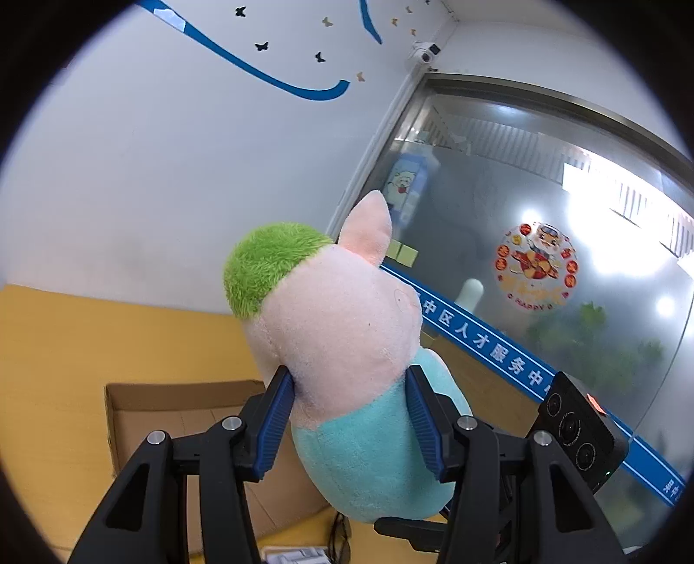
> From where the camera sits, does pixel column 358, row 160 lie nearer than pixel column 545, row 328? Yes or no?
no
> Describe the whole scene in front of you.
Your black gripper is holding a plush toy with a pale pink body, a fuzzy green patch and a light blue lower part above a yellowish table with an open cardboard box on it. Behind it are a white wall with small butterfly decorations and a frosted glass panel with a blue strip of Chinese writing and a round festive sticker. A security camera is mounted high up near the corner.
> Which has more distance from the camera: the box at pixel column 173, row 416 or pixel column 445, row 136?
pixel column 445, row 136
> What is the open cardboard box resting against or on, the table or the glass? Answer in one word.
Table
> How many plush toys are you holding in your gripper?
You are holding one plush toy.
